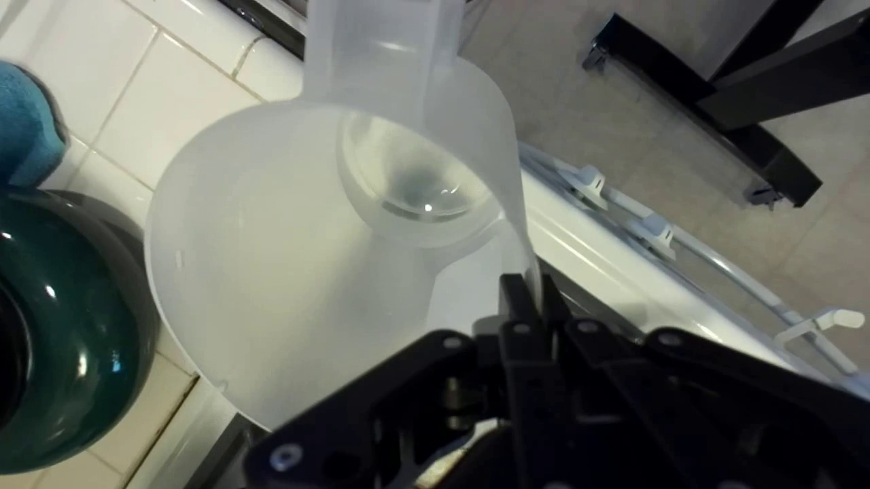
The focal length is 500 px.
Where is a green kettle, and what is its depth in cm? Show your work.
Position in the image: (79, 320)
Endpoints: (79, 206), (79, 451)
Size in pixels = 451 - 206 = 245 px
Real size ≈ 18.2 cm
Distance = focal length × real size / size in pixels = 500 × 18.2 / 245 = 37.1 cm
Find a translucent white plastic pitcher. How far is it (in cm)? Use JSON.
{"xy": [336, 238], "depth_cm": 23.7}
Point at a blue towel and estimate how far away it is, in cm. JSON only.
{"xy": [31, 143], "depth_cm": 38.8}
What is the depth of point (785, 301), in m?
1.284
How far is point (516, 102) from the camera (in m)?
1.279
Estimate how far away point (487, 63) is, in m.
1.272
